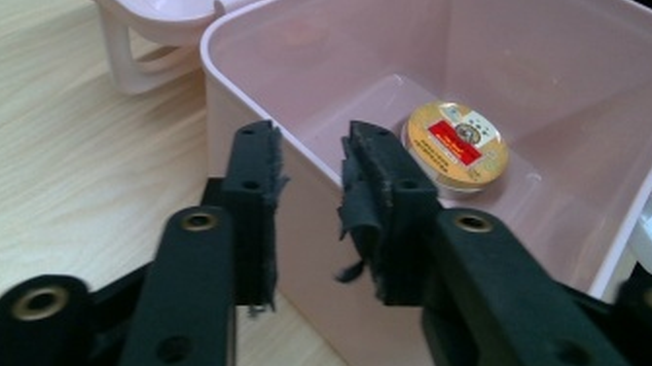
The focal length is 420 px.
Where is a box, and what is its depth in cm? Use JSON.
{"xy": [450, 20], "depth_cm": 30.3}
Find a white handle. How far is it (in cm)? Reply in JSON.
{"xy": [141, 74], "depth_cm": 28.0}
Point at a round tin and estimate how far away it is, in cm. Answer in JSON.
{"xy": [452, 141], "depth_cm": 28.5}
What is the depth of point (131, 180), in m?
0.268
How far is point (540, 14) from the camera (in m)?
0.259
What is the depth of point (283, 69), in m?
0.233
